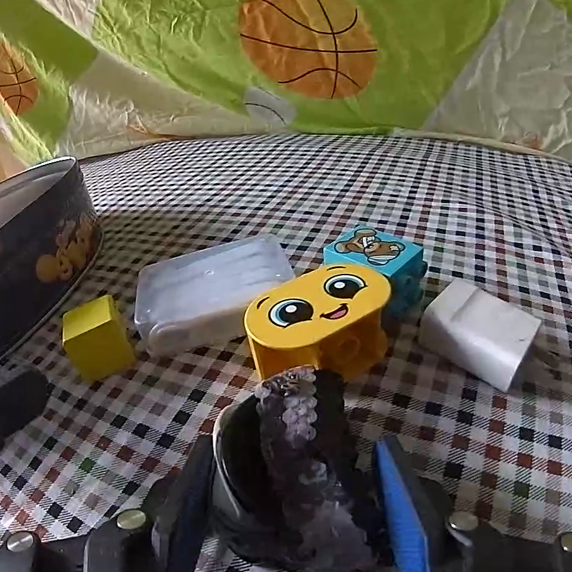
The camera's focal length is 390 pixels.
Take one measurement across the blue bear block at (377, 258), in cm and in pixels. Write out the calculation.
Real span ~ 4.9 cm
Edge pixels: (345, 232), (422, 295)
Span in the image = sqrt((422 - 345)**2 + (295 - 232)**2) = 99 px
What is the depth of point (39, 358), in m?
0.19
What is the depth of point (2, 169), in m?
0.58
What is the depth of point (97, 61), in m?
0.40
